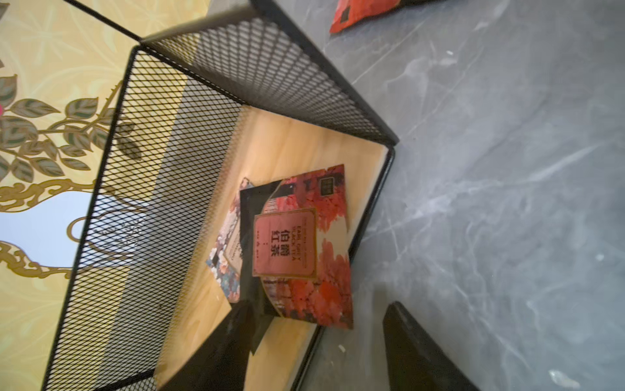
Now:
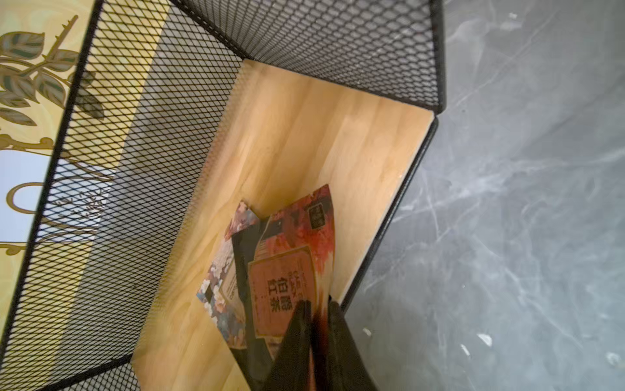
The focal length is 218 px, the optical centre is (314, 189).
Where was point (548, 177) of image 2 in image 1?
[487, 197]
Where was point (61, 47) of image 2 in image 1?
[109, 106]
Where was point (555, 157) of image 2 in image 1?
[492, 178]
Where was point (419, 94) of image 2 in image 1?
[367, 130]
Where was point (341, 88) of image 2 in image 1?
[314, 126]
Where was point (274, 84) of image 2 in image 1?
[262, 125]
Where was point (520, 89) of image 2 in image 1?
[459, 117]
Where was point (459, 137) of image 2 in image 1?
[411, 163]
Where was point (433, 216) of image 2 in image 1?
[393, 236]
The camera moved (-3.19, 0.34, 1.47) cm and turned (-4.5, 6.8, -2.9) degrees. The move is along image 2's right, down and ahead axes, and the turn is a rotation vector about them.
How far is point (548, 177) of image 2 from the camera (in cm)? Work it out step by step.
Same point in image 1: (487, 197)
Lens distortion: small
Corrected for the turn = (487, 197) rotated by (4.5, -6.8, 2.9) degrees = (448, 187)
Disparity in x = 448 − 548 = -100 px
Pixels from centre = 448 − 314 = 134 px
Depth = (focal length × move right − pixels from centre × move ahead) ÷ disparity = (218 × (-3.19) − 134 × 1.47) ÷ (-100) = (-695.42 − 196.98) ÷ (-100) = -892.4 ÷ (-100) = 8.9 cm
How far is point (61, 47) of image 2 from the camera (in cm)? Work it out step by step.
Same point in image 1: (109, 106)
Lens distortion: small, but non-square pixels can throw off triangulation
Depth ≈ 27.1 cm
